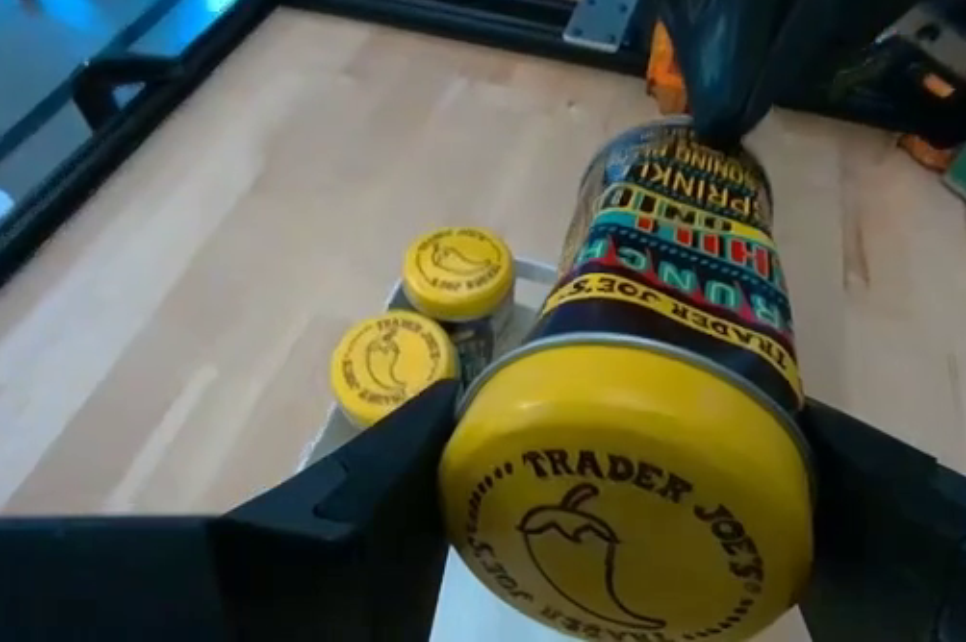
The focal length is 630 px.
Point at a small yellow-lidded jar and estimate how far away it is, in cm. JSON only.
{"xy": [457, 260], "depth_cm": 27.3}
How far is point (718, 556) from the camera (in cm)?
7.3
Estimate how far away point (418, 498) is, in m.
0.076
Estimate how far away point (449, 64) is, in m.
0.547
